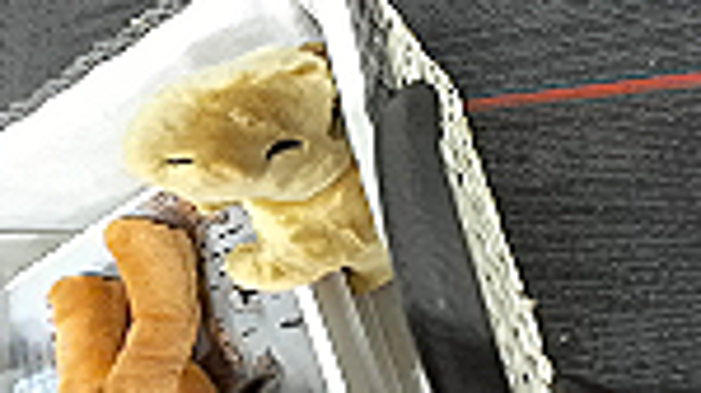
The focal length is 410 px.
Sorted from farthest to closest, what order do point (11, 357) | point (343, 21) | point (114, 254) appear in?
point (11, 357) → point (114, 254) → point (343, 21)

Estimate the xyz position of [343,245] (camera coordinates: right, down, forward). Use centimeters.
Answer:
(-0.3, 2.2, 18.4)

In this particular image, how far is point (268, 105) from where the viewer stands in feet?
0.435

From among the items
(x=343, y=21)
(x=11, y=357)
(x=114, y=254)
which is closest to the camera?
(x=343, y=21)

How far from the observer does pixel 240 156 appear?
0.131 metres

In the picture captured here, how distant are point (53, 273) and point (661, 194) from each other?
16.18 inches

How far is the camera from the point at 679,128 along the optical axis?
237mm

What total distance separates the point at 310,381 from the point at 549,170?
0.638ft

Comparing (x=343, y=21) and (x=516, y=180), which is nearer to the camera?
(x=343, y=21)

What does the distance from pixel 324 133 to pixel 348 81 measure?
0.024 meters

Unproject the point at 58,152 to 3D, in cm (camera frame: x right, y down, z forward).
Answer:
(-16.9, -2.6, 23.6)

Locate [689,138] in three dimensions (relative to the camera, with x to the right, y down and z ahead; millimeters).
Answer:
(197, -34, 234)

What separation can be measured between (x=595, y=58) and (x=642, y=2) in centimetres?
4.1

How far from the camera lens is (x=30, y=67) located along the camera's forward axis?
50.2cm

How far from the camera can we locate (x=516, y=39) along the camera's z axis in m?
0.278

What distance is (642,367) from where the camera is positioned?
23.6 centimetres

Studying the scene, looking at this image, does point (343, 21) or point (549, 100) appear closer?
point (343, 21)

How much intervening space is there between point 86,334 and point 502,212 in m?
0.262

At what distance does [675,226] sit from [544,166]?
7.9cm

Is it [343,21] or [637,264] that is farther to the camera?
[637,264]

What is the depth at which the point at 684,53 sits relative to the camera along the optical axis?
0.781 feet

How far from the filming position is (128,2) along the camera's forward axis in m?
0.437

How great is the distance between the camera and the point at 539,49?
0.271 meters
